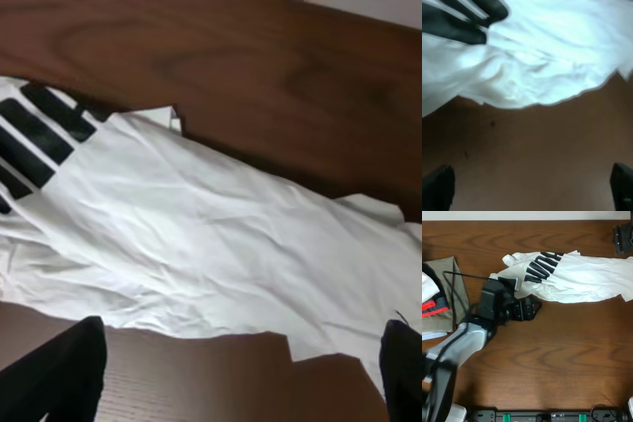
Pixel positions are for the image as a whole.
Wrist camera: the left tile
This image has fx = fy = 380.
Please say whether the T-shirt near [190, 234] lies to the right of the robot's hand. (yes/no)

No

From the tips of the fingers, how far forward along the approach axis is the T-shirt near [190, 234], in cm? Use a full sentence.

Measured along the approach axis, the fingertips are short of the T-shirt near [190, 234] by 24 cm.

